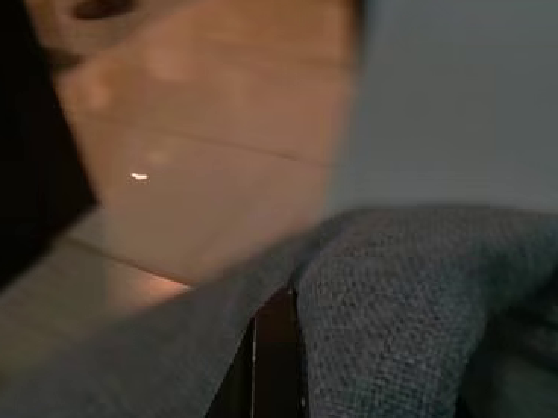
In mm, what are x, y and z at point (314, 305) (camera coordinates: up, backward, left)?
(-14, -88, -5)

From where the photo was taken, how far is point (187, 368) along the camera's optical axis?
0.124 metres

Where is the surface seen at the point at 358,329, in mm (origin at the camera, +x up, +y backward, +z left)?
(-16, -79, -10)

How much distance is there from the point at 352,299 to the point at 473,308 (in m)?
0.016

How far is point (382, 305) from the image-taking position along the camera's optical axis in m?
0.081

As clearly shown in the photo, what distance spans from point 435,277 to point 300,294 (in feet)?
0.067

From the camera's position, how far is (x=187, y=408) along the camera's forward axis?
0.114 meters

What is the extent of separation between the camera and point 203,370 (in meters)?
0.121

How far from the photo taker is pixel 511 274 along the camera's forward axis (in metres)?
0.094

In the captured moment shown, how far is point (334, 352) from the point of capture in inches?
3.07

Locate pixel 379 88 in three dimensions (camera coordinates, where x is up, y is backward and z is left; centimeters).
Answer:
(11.3, -58.7, -9.5)

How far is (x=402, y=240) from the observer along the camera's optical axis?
0.299ft

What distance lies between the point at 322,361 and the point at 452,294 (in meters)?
0.019

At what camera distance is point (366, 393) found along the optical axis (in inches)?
2.81

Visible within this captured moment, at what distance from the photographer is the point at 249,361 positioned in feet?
0.282
